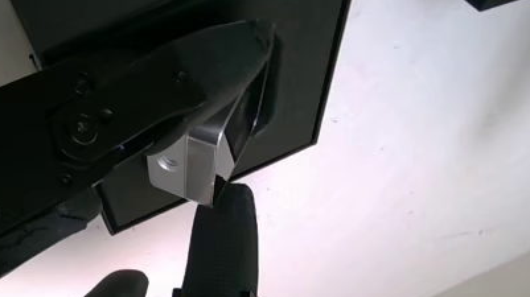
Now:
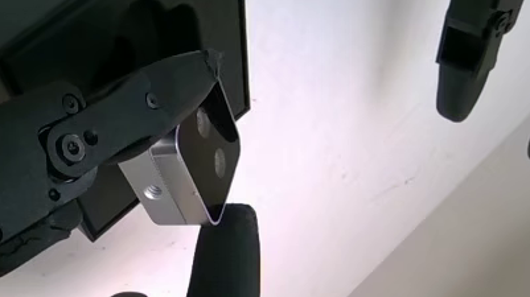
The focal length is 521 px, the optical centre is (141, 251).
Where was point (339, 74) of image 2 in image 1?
[438, 114]
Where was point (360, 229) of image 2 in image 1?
[411, 265]
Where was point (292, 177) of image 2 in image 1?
[353, 203]
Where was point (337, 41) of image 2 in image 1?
[448, 81]
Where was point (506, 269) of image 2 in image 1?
out of view
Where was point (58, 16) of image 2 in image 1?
[121, 23]
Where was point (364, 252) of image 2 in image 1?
[408, 287]
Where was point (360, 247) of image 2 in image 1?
[406, 281]
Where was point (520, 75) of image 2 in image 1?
out of view
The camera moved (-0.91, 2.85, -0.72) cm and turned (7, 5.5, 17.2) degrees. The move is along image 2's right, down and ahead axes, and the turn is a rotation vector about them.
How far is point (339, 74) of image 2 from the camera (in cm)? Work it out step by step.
In image 1: (438, 114)
Lens distortion: small
Corrected for the turn = (438, 114) rotated by (-7, -5.5, -17.2) degrees = (328, 116)
Disparity in y = 116 − 74 = 42 px
Pixels from centre = 116 − 251 = -135 px
Depth = (focal length × move down − pixels from centre × move ahead) / disparity = (521 × 2.85 − (-135) × (-0.72)) / 42 = (1484.85 − 97.2) / 42 = 1387.65 / 42 = 33.0 cm
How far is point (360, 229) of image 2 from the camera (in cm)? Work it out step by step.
In image 1: (411, 265)
Lens distortion: small
Corrected for the turn = (411, 265) rotated by (-7, -5.5, -17.2) degrees = (353, 256)
Disparity in y = 256 − 229 = 27 px
Pixels from centre = 256 − 251 = 5 px
Depth = (focal length × move down − pixels from centre × move ahead) / disparity = (521 × 2.85 − 5 × (-0.72)) / 27 = (1484.85 − (-3.6)) / 27 = 1488.45 / 27 = 55.1 cm
